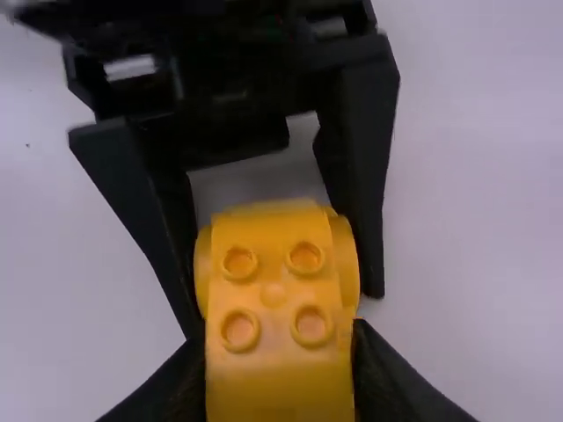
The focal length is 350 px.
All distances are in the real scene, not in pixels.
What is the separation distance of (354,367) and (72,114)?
208 mm

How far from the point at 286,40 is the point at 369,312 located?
10.2cm

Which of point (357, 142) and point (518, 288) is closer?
point (357, 142)

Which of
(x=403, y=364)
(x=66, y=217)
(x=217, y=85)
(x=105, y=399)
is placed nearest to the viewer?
(x=403, y=364)

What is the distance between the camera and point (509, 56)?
21.1cm

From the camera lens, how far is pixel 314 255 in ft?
0.293

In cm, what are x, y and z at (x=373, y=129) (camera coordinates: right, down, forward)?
(2.8, -2.7, 10.8)

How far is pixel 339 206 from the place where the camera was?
12.4 centimetres

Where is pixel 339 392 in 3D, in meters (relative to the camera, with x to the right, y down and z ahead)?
(0.013, 0.040, 0.077)

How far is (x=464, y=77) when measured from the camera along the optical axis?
0.203 metres

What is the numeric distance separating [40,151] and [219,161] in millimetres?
112

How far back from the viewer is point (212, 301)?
0.085m

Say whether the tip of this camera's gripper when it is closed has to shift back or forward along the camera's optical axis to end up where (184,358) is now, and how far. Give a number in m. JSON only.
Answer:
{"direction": "back", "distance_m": 0.024}

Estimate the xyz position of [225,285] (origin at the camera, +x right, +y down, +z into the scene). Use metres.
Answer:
(-0.014, 0.018, 0.086)

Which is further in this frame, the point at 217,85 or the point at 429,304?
the point at 429,304

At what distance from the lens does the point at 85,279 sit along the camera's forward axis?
0.149m

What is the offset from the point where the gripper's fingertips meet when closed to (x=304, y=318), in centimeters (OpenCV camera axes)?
(0.5, -1.0, -1.3)

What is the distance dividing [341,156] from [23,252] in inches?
5.89

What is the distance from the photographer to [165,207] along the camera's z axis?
4.24 inches

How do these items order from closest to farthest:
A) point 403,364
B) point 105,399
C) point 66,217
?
point 403,364
point 105,399
point 66,217

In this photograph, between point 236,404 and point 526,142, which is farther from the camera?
point 526,142

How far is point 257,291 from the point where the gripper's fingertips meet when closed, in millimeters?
20

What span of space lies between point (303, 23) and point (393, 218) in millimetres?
90

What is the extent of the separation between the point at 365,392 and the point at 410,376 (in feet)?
0.067

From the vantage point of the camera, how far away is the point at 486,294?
137 mm

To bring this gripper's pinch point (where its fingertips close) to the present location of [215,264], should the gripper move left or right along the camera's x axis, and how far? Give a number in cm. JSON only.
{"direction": "left", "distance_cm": 1.8}

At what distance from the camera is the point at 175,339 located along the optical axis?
13.3cm
